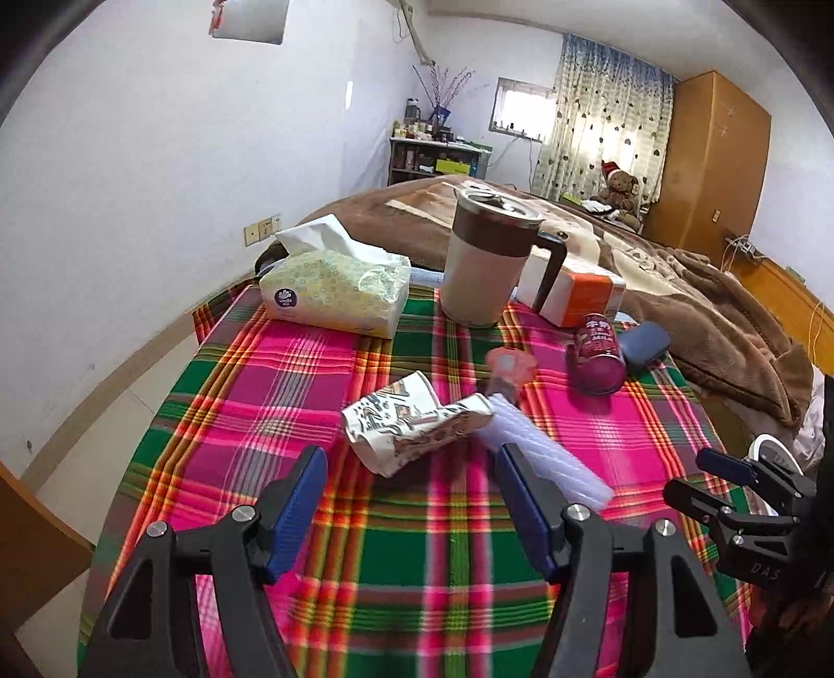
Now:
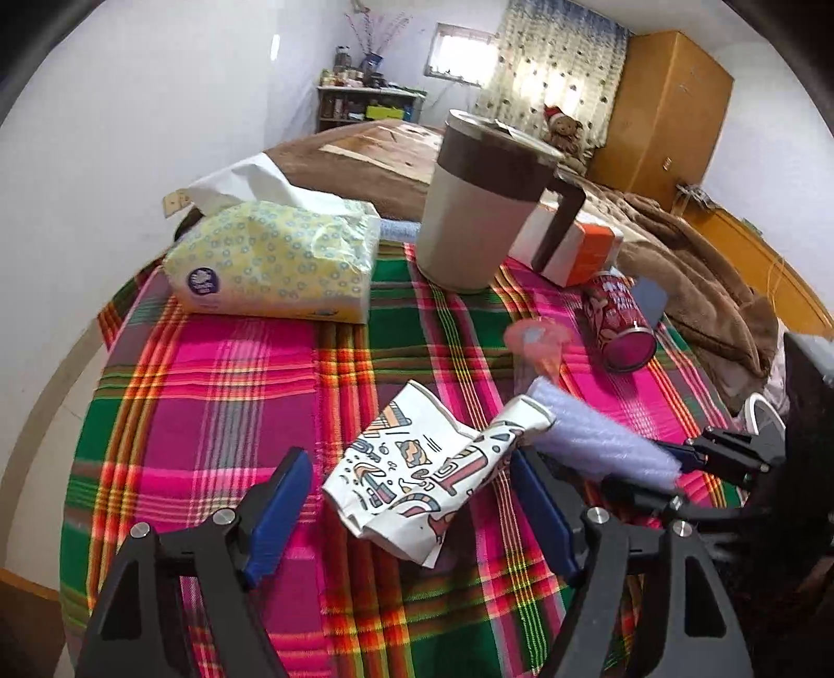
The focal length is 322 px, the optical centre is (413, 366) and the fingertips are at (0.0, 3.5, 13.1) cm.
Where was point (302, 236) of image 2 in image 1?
[353, 276]
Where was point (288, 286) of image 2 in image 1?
[341, 307]
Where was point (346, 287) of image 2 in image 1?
[378, 311]
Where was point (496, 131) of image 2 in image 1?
[489, 206]
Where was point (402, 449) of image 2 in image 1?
[397, 409]
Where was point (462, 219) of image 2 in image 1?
[468, 271]
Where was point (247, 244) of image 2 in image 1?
[317, 278]
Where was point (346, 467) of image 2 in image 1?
[358, 406]
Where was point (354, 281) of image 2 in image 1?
[383, 308]
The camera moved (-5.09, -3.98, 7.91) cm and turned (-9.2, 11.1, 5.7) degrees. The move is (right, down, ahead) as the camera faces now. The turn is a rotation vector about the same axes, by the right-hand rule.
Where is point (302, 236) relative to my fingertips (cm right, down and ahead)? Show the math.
Same point in image 1: (353, 276)
Lens distortion: too large to triangulate
Depth by eye ≈ 16.4 cm
Right of the camera ≈ -6.3 cm
Down from the camera ≈ -7.4 cm
Offset = (right, down, depth) − fingertips = (-6.3, -7.4, 16.4) − (0.0, 3.5, 13.1) = (-6.3, -10.9, 3.3) cm
Between the fingers? no
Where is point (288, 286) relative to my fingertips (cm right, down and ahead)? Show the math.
Same point in image 1: (341, 307)
Lens distortion: too large to triangulate
Depth by eye ≈ 16.9 cm
Right of the camera ≈ -7.1 cm
Down from the camera ≈ -4.5 cm
Offset = (right, down, depth) − fingertips = (-7.1, -4.5, 16.9) − (0.0, 3.5, 13.1) = (-7.1, -8.0, 3.8) cm
Between the fingers? no
